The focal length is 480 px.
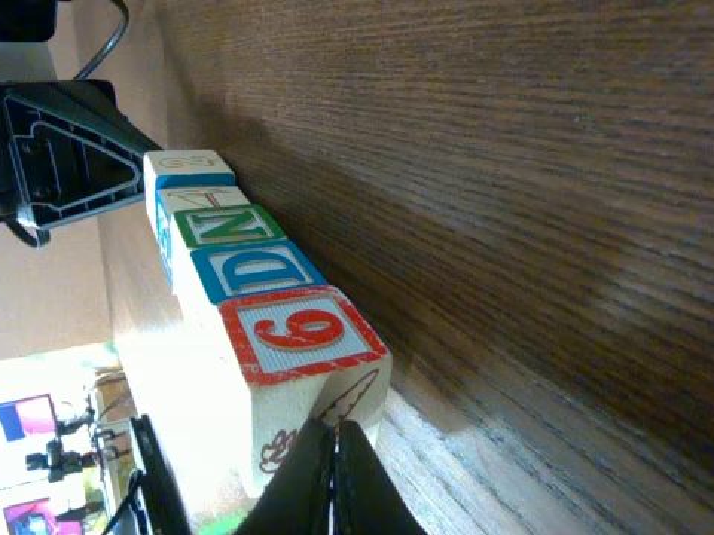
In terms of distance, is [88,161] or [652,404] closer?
[652,404]

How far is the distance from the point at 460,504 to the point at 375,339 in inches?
1.60

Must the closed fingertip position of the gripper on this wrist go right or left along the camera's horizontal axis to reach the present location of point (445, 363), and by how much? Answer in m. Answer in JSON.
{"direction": "right", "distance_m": 0.024}

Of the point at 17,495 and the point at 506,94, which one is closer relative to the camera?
the point at 506,94

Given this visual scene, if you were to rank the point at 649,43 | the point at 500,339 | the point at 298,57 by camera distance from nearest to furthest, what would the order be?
the point at 649,43
the point at 500,339
the point at 298,57

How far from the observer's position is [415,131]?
0.101 meters

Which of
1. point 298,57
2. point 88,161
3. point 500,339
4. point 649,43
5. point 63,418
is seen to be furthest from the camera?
point 63,418

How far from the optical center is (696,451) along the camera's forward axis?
0.212 feet

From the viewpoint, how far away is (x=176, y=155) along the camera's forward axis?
0.195m

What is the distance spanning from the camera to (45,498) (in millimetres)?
2150

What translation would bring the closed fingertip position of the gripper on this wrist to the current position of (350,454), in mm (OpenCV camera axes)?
(5, -5, -19)

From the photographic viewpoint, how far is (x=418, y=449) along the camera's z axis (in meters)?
0.115

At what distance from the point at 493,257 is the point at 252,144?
0.115 m

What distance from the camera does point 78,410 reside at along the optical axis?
2059 mm

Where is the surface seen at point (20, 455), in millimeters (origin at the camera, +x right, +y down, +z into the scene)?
(-1482, 828, 2024)

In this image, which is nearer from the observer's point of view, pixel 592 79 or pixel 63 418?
pixel 592 79

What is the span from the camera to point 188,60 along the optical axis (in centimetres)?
22.6

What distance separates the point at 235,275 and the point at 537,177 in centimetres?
7.5

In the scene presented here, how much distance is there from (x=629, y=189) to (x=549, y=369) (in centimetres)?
3.1

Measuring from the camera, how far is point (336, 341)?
3.92 inches

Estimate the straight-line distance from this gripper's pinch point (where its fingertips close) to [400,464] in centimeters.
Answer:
3.6

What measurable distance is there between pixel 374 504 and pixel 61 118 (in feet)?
0.698

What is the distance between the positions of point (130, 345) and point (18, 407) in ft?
6.150

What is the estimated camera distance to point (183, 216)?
5.97 inches

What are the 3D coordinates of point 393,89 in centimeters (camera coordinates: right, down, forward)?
(0.8, -3.8, 10.5)

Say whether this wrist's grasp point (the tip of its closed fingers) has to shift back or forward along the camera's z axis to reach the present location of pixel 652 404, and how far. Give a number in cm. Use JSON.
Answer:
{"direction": "back", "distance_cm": 2.6}

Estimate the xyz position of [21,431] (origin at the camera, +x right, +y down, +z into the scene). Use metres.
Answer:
(-1.464, 0.718, 2.010)
